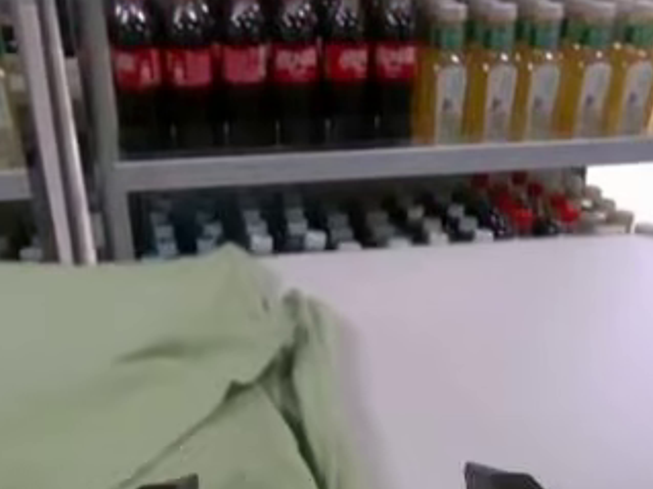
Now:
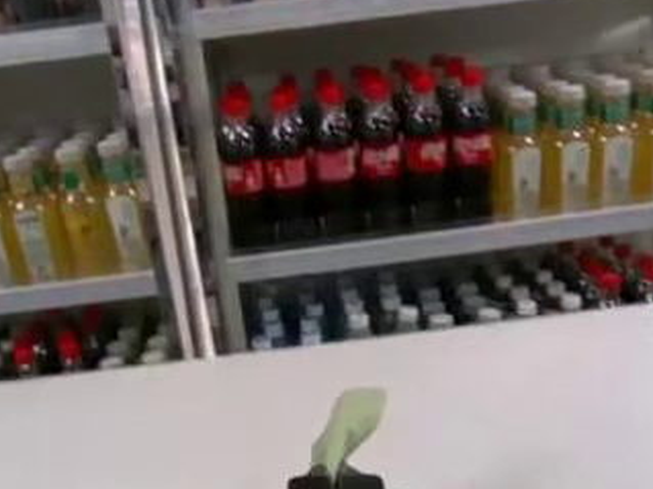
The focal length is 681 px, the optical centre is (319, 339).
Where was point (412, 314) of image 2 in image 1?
[319, 239]
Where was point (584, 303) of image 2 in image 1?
[496, 239]
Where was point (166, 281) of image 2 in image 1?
[42, 183]
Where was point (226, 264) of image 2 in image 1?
[113, 170]
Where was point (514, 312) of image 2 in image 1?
[426, 243]
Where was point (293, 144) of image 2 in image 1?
[197, 35]
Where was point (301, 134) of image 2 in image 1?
[207, 25]
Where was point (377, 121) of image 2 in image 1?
[294, 18]
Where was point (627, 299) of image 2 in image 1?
[536, 239]
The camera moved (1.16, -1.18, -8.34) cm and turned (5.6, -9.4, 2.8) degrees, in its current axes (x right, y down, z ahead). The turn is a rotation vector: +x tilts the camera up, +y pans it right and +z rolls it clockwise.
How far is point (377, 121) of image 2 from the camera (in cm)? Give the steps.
In image 1: (294, 18)
Lens distortion: small
With the camera's turn undone = (294, 18) rotated by (-5.6, 9.4, -2.8) degrees = (391, 93)
Disparity in y = 93 - 121 = -28 px
Pixels from centre = 93 - 339 = -246 px
Depth = (focal length * move down - pixels from centre * move ahead) / disparity = (681 * (-1.18) - (-246) * (-8.34)) / (-28) = (-803.58 - 2051.64) / (-28) = -2855.22 / (-28) = 102.0 cm
